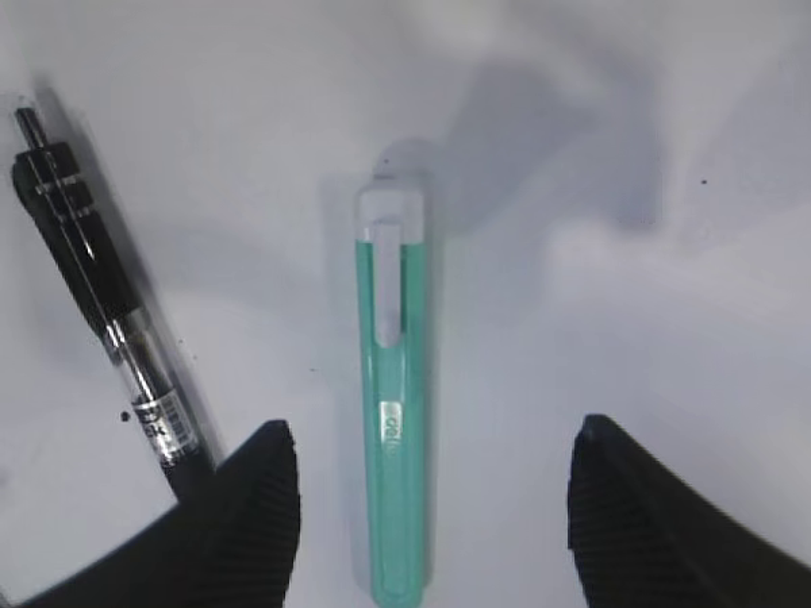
Query: How far should you strafe to line up with the black pen at [52, 189]? Measure in cm. A rough figure will do. Say it as you would aloud.
Result: eight centimetres to the left
Query: Tell me the up/down offset of the black pen at [52, 189] relative to the end effector's line of sight in the wrist image. Measure in cm. A rough figure will do. Say it as you would aloud.
Result: three centimetres up
Query: Would a 4 centimetres advance of the TCP along its approach vector fall short of the black pen at [52, 189]? Yes or no?
Result: yes
